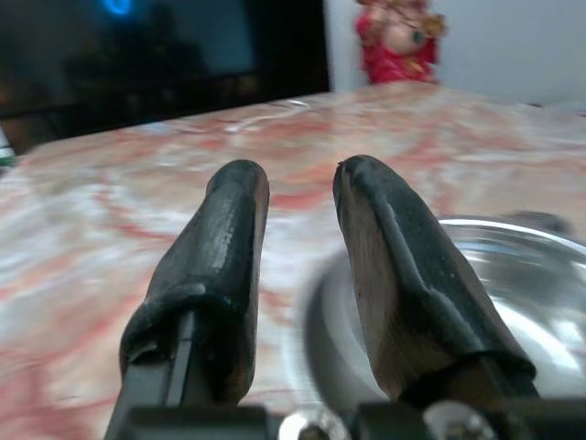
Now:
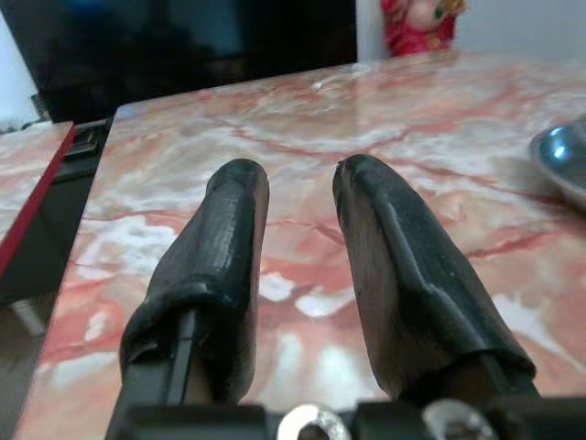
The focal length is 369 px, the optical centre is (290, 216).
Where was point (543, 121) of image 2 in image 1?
hidden
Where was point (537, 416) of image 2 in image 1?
on the gripper
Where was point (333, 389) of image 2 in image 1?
out of view
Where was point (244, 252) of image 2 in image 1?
on the gripper
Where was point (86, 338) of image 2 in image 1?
out of view
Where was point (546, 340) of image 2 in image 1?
out of view
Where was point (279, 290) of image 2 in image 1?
out of view
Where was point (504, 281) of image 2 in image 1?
out of view
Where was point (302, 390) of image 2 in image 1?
out of view
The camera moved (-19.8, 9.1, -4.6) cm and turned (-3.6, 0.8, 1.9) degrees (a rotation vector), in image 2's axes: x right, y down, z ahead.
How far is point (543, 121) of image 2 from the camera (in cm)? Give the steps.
Match in image 1: hidden, so can't triangulate
Estimated depth ≈ 43.3 cm
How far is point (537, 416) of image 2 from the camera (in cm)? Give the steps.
Match in image 1: it moves with the camera, so can't triangulate
Estimated depth ≈ 5.0 cm
